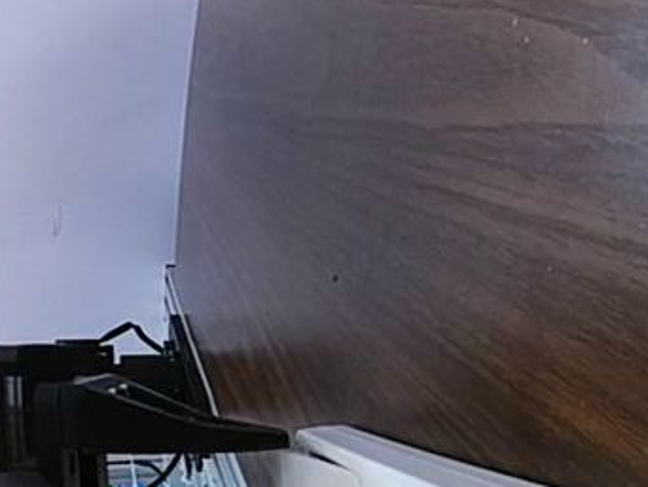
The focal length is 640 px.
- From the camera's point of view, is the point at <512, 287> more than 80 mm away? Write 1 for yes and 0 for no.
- 1
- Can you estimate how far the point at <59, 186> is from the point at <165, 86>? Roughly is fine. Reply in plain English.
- approx 167 mm
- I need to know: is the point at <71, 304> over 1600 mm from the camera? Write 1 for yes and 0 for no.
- 0
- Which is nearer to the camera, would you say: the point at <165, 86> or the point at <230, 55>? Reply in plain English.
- That's the point at <230, 55>.
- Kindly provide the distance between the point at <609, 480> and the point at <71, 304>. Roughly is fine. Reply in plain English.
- Somewhere around 729 mm.
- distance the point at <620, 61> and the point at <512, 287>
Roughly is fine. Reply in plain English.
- 59 mm
